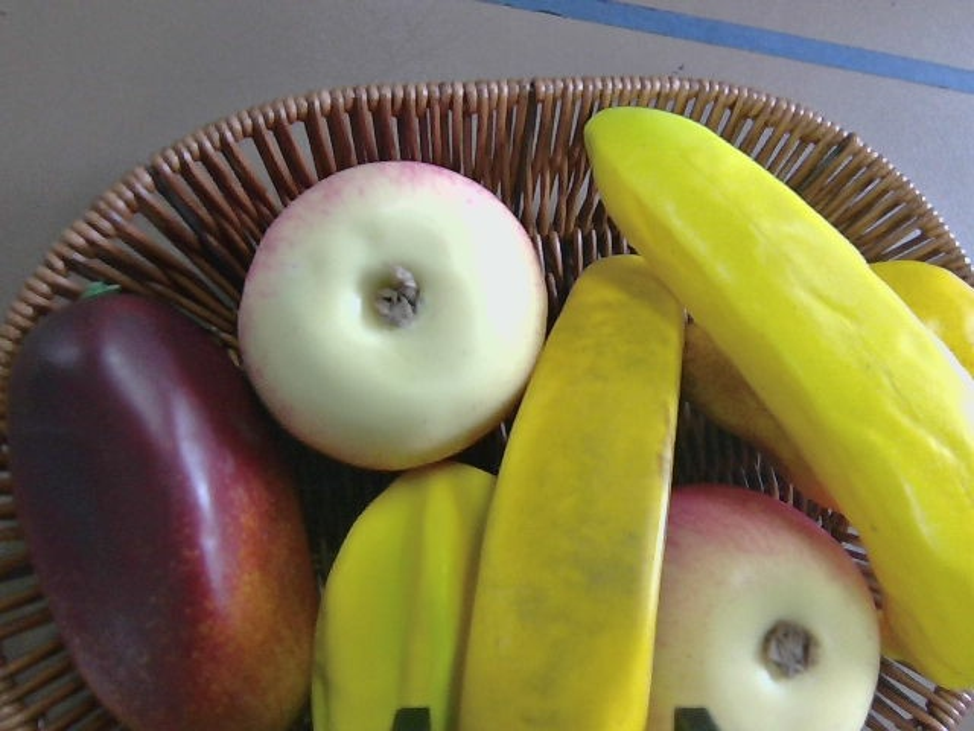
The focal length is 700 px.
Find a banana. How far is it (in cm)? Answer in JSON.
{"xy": [563, 623], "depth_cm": 14.1}
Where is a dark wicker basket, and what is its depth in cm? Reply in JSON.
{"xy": [174, 235], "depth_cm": 19.5}
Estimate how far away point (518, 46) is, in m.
0.25
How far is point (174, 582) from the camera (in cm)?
15.4
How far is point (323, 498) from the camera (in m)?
0.20
